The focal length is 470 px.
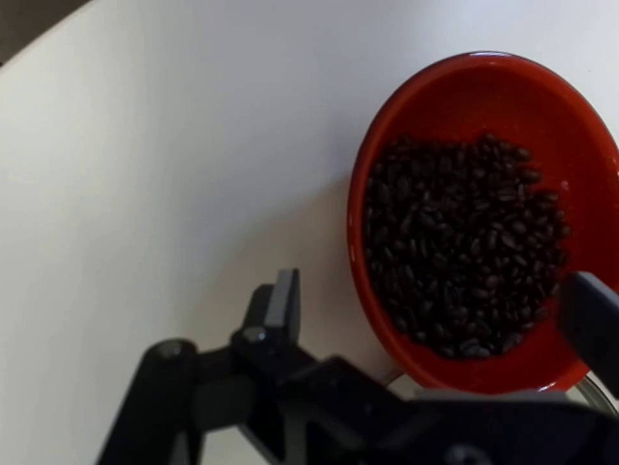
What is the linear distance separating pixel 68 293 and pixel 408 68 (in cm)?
20.7

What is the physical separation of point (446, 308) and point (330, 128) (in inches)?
4.36

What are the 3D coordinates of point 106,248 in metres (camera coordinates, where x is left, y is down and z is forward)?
(0.089, 0.007, 0.213)

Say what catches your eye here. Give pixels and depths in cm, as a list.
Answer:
- beans (463, 252): 24.9 cm

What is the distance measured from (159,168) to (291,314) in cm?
12.3

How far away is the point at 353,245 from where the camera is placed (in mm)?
187

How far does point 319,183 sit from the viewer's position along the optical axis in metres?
0.246

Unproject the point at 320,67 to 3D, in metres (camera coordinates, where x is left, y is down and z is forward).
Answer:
(-0.006, -0.087, 0.249)

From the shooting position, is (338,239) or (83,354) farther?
(338,239)

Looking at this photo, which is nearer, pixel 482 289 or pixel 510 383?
pixel 510 383

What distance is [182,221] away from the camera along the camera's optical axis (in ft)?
0.734

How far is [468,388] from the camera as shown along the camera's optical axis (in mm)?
215

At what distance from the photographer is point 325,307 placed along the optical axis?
242 mm

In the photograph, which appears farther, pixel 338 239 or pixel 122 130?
pixel 338 239

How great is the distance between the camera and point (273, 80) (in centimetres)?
24.1

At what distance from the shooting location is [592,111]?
22.7cm

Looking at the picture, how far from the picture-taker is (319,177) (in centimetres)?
24.6

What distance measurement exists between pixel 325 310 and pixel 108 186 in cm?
11.7
